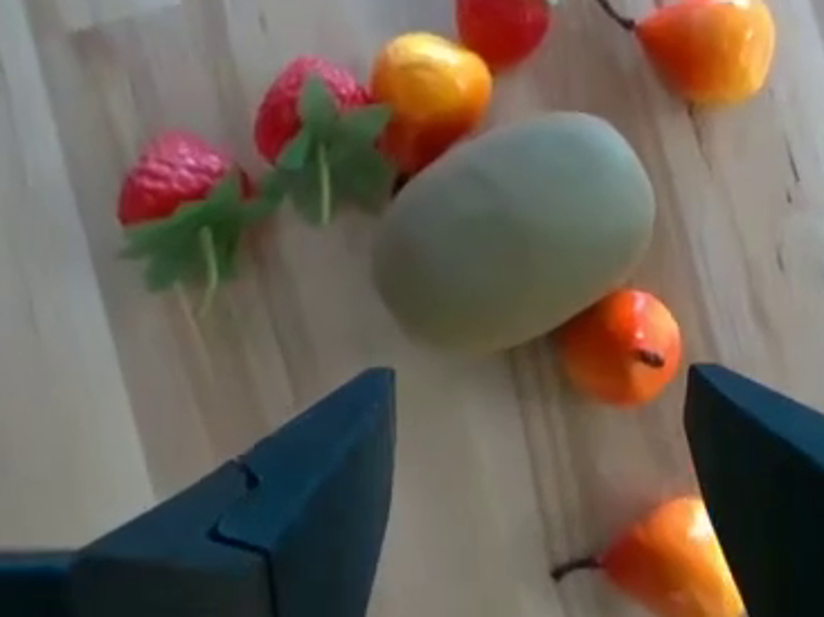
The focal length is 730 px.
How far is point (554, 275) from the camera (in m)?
0.158
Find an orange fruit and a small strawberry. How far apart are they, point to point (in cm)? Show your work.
Orange fruit: at (428, 73), depth: about 17.8 cm
Small strawberry: at (323, 120), depth: about 17.4 cm
Gap in the image plane: about 2.8 cm
Depth gap = 17.8 - 17.4 = 0.4 cm
Total distance = sqrt(gap in the image plane^2 + depth gap^2) = sqrt(2.8^2 + 0.4^2) = 2.8 cm
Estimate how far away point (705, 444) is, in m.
0.097
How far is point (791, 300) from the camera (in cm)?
20.7
